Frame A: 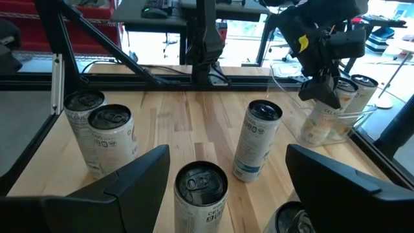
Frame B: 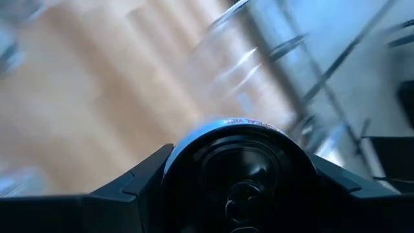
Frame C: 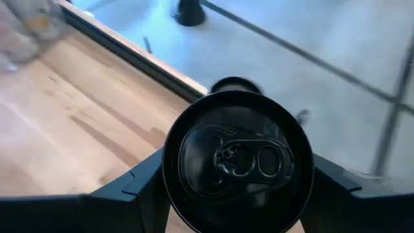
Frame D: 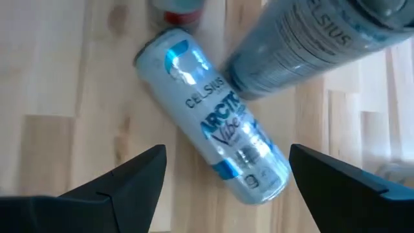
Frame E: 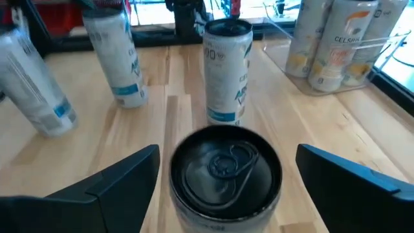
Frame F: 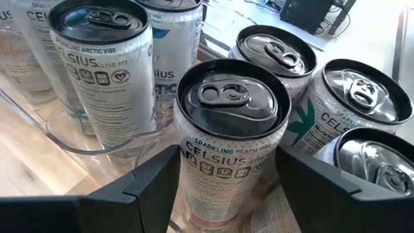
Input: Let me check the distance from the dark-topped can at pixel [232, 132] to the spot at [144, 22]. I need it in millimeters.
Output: 93 millimeters
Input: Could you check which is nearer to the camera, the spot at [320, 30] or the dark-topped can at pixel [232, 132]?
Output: the dark-topped can at pixel [232, 132]
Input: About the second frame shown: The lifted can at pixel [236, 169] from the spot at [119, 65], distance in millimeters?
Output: 273 millimeters
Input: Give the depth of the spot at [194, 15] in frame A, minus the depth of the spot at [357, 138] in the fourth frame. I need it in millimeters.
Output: 827 millimeters
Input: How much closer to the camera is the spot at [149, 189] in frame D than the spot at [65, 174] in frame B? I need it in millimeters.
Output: 170 millimeters
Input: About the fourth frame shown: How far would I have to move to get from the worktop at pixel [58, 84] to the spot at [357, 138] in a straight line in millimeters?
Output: 330 millimeters
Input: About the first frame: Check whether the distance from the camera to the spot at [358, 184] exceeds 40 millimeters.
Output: yes
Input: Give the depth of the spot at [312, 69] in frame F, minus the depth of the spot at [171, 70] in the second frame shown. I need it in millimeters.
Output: -192 millimeters
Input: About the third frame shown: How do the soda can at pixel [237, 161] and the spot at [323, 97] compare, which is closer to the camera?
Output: the soda can at pixel [237, 161]
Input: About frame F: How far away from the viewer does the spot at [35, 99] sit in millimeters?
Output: 264 millimeters
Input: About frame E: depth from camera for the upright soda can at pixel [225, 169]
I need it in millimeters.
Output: 99 millimeters
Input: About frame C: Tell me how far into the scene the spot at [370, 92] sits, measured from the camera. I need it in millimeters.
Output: 1625 millimeters
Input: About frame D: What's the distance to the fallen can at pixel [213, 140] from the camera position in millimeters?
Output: 162 millimeters
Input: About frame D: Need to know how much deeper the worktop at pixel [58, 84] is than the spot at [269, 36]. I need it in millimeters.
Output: 74 millimeters
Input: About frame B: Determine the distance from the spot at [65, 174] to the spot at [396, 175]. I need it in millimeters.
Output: 2834 millimeters
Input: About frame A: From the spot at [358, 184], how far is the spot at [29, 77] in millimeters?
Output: 783 millimeters
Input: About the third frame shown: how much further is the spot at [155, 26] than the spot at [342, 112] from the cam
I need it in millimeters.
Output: 230 millimeters
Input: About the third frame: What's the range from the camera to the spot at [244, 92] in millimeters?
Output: 87 millimeters
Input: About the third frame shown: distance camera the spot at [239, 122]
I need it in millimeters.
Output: 86 millimeters
